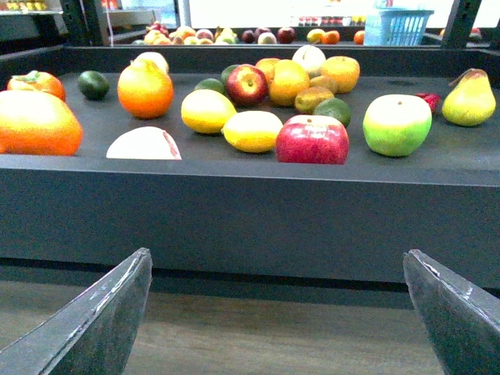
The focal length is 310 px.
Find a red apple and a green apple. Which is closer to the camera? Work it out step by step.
Red apple: at (312, 140), depth ≈ 31.0 cm
Green apple: at (396, 123), depth ≈ 36.7 cm
Depths: 31.0 < 36.7
Closer: red apple
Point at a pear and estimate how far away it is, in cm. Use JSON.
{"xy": [469, 100], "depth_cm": 48.3}
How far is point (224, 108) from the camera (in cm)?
45.5
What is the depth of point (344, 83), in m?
0.665
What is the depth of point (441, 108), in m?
0.582
